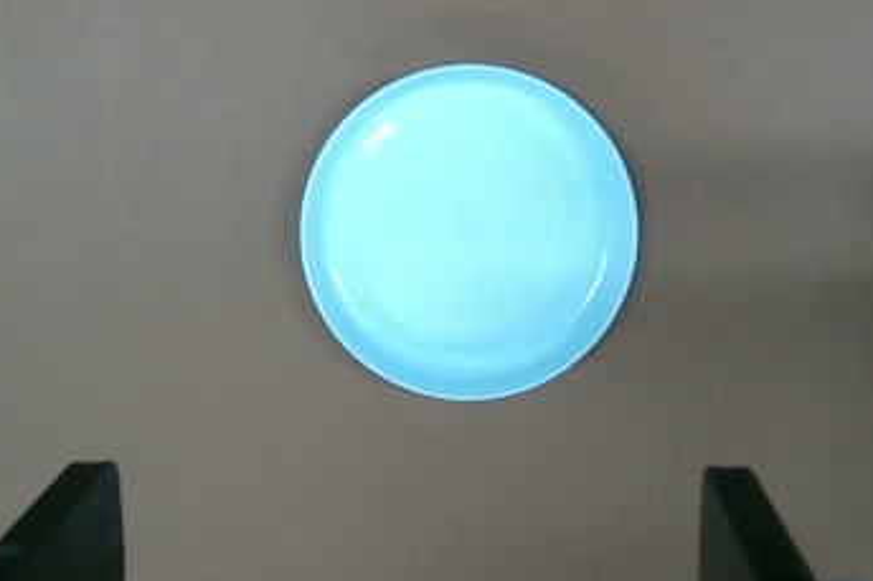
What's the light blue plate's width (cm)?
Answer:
Probably around 18.5 cm.
